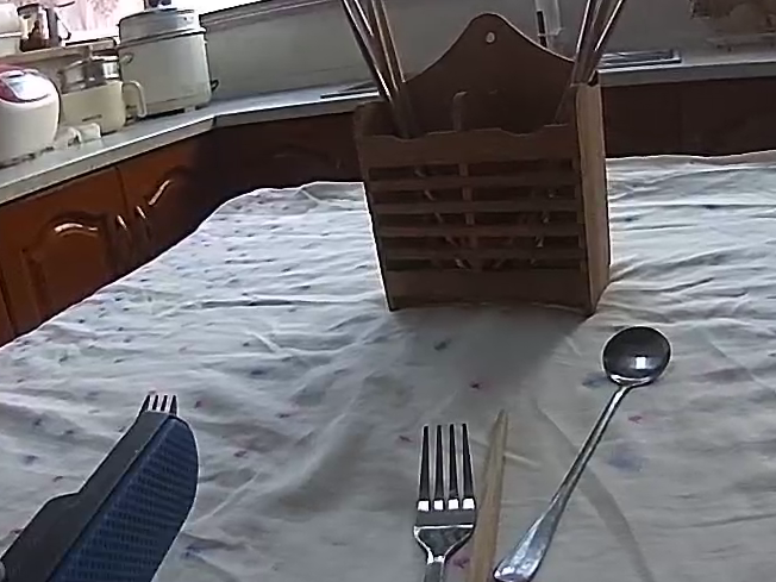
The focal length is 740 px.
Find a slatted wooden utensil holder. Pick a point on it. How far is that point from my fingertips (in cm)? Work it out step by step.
Where the fingertips would meet: pixel (503, 407), depth ≈ 12.9 cm
Slatted wooden utensil holder: pixel (492, 207), depth ≈ 45.2 cm
Forward = object depth - fingertip depth = 45.2 - 12.9 = 32.3 cm
Right of the fingertips ≈ -0.4 cm
Down from the fingertips ≈ -3.5 cm
Total distance = √(forward² + right² + down²) = √(32.3² + (-0.4)² + (-3.5)²) = 32.5 cm
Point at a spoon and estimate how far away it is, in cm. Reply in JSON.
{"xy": [637, 352], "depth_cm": 36.3}
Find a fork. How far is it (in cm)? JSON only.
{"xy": [445, 498], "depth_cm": 27.6}
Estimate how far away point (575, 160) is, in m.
0.425
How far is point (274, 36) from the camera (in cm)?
226.0
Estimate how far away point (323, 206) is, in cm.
78.7
